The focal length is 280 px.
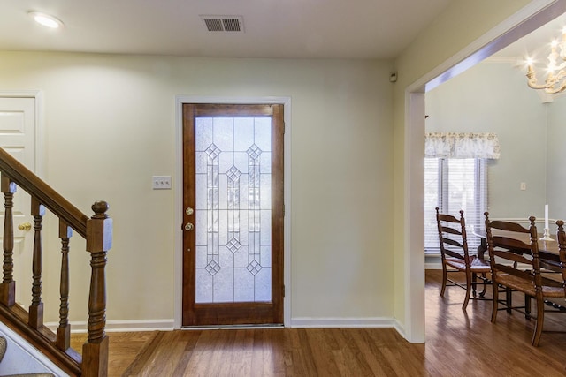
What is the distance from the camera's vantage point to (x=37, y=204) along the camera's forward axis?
54.7 inches

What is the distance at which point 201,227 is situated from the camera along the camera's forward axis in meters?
2.61

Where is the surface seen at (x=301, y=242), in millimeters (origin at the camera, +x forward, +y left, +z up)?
(2631, -173, -515)

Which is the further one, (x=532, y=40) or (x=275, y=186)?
(x=532, y=40)

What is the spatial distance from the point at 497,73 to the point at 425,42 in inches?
118

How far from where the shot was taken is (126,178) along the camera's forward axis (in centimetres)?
255

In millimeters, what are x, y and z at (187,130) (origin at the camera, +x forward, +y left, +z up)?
(2570, 895, 544)

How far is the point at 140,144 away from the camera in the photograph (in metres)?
2.56

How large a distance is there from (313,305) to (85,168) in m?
2.48

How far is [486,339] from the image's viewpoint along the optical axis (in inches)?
94.3

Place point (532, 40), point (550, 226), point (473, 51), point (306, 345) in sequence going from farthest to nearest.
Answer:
1. point (550, 226)
2. point (532, 40)
3. point (306, 345)
4. point (473, 51)

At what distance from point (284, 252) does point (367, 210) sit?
2.94 feet

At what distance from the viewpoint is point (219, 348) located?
2.28 metres

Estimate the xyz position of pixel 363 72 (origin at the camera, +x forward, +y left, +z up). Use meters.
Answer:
(2.65, -0.78, 1.11)

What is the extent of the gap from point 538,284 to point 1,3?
14.8 ft

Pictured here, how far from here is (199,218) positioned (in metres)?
2.61

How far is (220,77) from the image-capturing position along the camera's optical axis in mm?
2590

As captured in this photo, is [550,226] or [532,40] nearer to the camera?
[532,40]

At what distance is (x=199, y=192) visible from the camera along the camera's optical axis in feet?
8.55

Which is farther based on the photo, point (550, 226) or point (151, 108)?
point (550, 226)

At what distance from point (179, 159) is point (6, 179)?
4.16 ft

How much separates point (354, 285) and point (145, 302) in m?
1.97

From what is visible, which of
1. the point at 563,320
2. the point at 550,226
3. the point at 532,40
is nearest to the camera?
the point at 563,320
